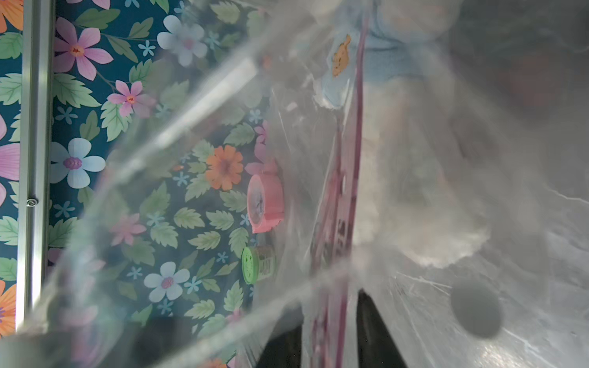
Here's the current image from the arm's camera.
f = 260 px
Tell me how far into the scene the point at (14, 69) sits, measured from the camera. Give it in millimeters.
Estimated at 468 mm.

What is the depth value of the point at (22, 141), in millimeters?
Looks like 471 mm.

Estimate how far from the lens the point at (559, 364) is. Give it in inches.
That's 6.8 in.

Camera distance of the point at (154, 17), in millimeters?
It's roughly 535 mm from the lens.

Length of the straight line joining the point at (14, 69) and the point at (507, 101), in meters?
My estimate is 0.692 m.

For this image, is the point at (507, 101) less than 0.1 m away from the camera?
Nope

